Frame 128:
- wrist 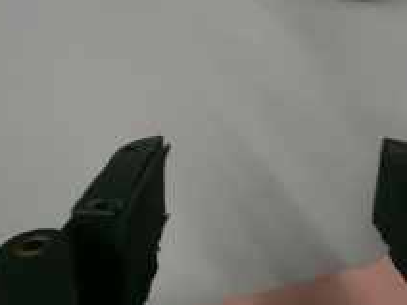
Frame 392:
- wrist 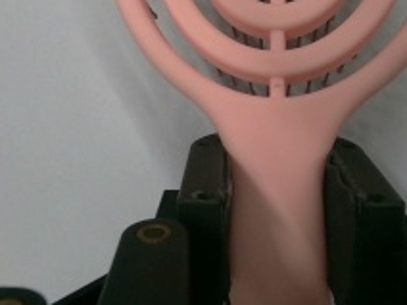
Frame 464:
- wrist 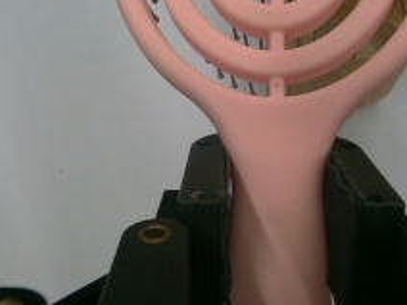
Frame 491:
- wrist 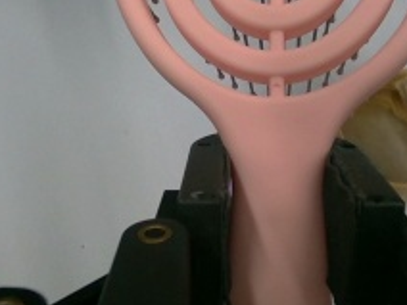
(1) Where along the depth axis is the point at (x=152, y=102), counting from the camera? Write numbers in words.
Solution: twenty-eight centimetres
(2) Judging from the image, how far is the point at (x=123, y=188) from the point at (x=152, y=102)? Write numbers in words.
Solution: six centimetres
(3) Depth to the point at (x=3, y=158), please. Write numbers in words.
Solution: twenty-six centimetres
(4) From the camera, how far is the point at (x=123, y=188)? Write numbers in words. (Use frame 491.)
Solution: twenty-six centimetres
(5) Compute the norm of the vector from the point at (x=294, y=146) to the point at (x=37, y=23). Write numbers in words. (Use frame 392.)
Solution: nine centimetres
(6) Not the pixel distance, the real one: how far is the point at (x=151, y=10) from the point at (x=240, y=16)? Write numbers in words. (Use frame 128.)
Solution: five centimetres
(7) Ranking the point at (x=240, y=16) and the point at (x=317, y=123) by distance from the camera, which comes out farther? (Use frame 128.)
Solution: the point at (x=240, y=16)
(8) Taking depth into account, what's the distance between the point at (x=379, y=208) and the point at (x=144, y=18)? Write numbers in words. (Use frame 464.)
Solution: six centimetres
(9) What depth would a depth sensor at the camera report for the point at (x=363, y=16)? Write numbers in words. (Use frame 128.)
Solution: twenty centimetres
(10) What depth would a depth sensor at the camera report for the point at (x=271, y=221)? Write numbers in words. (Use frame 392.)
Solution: seven centimetres
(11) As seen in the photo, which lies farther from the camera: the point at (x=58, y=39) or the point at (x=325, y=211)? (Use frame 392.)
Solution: the point at (x=58, y=39)
